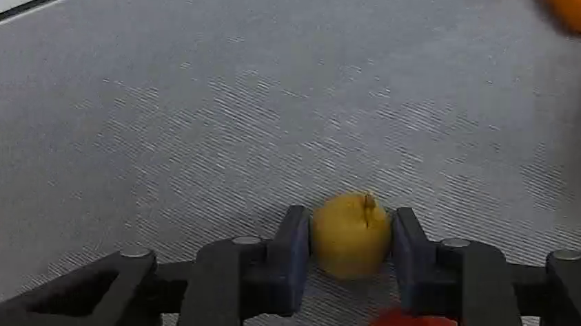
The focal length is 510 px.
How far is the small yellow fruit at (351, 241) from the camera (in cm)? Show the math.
Actual span ≈ 2.5 cm
Endpoints: (351, 192), (351, 279)
Apparent span = 279 - 192 = 87 px
Distance = focal length * actual span / apparent span = 510 * 2.5 / 87 = 14.7 cm
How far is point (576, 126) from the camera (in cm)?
18.1
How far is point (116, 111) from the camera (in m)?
0.179
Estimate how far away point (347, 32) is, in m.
0.196
